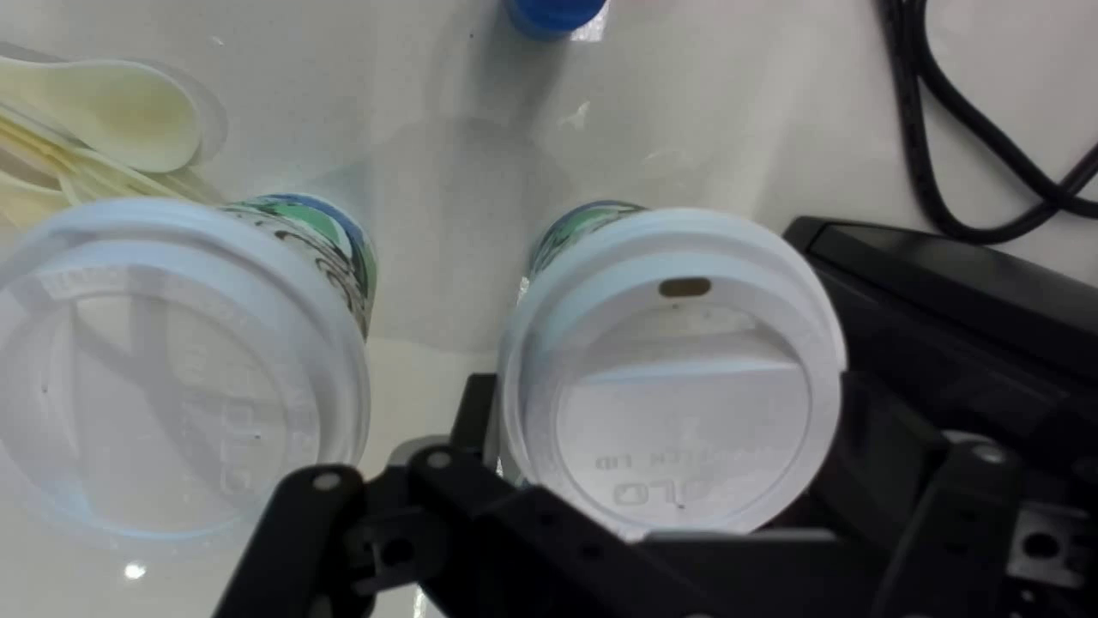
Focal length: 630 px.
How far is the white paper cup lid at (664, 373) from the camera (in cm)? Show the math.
Real size ≈ 8.3 cm
Opposite edges: (502, 372), (840, 376)
Size in the image = √((840 − 502)² + (376 − 372)²) = 338 px
Depth = focal length × real size / size in the image = 630 × 8.3 / 338 = 15.5 cm
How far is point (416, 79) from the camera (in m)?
0.24
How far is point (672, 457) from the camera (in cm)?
15.9
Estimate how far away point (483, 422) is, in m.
0.13
